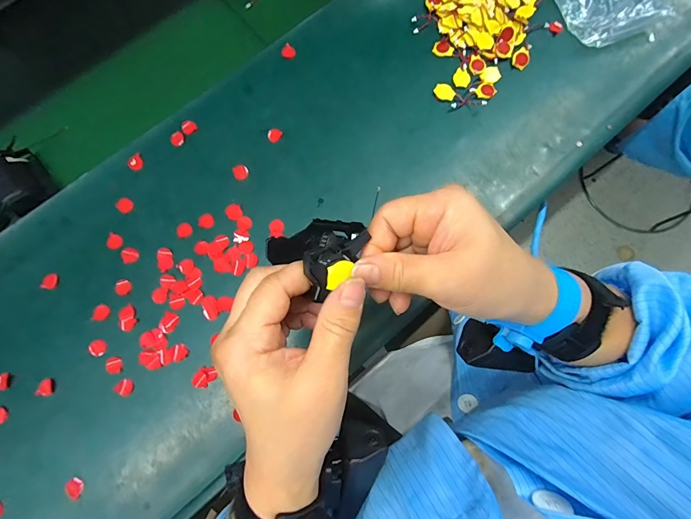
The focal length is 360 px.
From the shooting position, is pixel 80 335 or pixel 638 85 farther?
pixel 638 85

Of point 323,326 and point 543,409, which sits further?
point 543,409

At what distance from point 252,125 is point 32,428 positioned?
38.5cm

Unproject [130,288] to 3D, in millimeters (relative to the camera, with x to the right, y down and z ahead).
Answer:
(-228, 31, 377)

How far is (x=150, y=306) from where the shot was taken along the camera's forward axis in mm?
372

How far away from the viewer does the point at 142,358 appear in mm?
362

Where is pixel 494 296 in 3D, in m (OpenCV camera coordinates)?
(0.085, 0.021, 0.203)

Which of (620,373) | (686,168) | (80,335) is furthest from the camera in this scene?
(686,168)

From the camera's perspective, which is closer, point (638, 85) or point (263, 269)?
point (263, 269)

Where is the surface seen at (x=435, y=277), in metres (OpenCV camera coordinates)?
(0.051, 0.010, 0.201)

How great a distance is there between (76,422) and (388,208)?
14.78 inches

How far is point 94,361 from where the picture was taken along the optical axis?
1.192 feet

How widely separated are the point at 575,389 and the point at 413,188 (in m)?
0.24

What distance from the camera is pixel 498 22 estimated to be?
43.6cm

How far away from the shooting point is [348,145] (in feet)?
1.36

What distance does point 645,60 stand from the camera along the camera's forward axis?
441 millimetres

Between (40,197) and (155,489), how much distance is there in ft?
1.07

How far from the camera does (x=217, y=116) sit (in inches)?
16.51

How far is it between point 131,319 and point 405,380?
310 mm

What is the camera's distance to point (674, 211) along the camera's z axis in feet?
3.83

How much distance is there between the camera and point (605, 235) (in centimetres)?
115.6

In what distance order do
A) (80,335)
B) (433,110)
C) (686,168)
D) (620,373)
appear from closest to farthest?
(620,373), (80,335), (433,110), (686,168)

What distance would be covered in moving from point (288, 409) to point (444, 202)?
0.14 m
